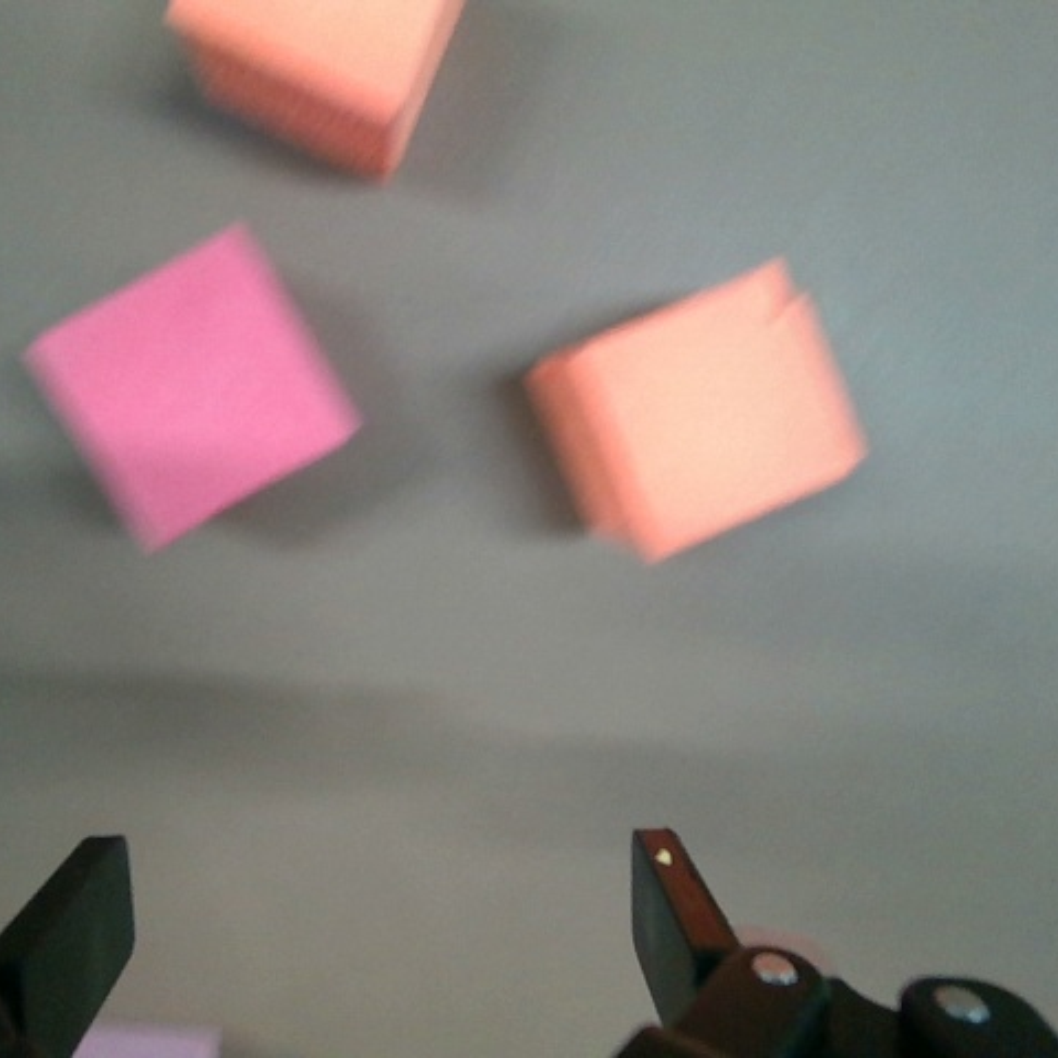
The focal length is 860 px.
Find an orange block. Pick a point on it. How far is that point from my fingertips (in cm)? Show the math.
Where the fingertips would meet: pixel (383, 843), depth: about 16.4 cm
Orange block: pixel (695, 417), depth: about 22.8 cm
Ahead = object depth - fingertip depth = 22.8 - 16.4 = 6.4 cm
Right of the fingertips: about 7.9 cm
Down from the fingertips: about -9.0 cm
Total distance = sqrt(ahead^2 + right^2 + down^2) = sqrt(6.4^2 + 7.9^2 + (-9.0)^2) = 13.6 cm
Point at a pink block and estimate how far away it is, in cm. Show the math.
Position in the image: (192, 384)
Opposite edges: (131, 282), (252, 492)
Apparent size = sqrt((252 - 131)^2 + (492 - 282)^2) = 242 px
Actual size: about 6.0 cm
Distance from the camera = focal length * actual size / apparent size = 860 * 6.0 / 242 = 21.3 cm
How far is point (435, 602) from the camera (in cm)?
28.6
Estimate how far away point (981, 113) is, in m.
0.28
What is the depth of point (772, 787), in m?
0.30
